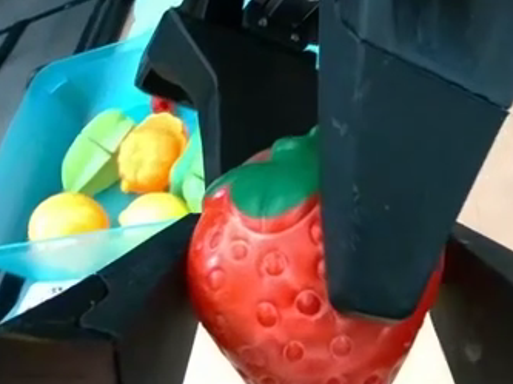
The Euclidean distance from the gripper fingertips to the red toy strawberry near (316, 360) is 0.03 metres.
